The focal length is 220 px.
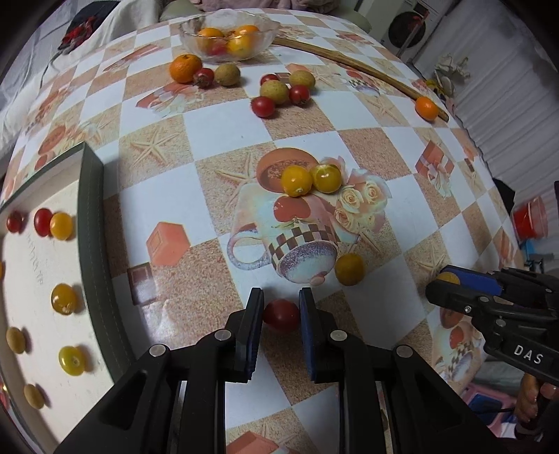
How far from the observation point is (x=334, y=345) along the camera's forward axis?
0.238 ft

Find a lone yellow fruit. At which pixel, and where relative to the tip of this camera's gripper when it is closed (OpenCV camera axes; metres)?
(349, 269), offset (0.043, -0.016, -0.001)

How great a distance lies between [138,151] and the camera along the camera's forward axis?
14.2cm

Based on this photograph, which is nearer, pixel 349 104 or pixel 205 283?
pixel 205 283

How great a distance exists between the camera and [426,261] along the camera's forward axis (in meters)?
0.16

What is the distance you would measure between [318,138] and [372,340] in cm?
17.2

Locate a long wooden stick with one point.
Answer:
(349, 63)

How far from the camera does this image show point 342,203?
16.1 cm

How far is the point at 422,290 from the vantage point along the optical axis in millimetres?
155

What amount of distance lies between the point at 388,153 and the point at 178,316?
9.14 inches

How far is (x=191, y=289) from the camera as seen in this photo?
12.4 cm

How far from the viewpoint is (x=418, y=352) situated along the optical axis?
0.454ft

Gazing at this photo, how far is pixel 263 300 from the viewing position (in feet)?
0.41

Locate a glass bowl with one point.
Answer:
(229, 33)

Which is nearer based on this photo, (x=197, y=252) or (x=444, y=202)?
(x=197, y=252)

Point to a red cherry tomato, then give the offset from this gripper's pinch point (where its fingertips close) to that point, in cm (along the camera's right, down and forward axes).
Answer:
[281, 316], offset (0.0, 0.7, -2.0)

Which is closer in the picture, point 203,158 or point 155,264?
point 155,264

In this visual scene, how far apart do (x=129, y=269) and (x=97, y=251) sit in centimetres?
2.8

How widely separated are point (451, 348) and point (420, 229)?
12.4 cm

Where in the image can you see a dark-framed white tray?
(91, 244)

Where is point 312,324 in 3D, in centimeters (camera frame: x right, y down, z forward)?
(1.3, 3.7, 8.6)

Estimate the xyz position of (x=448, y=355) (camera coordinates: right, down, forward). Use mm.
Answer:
(160, 112, 137)
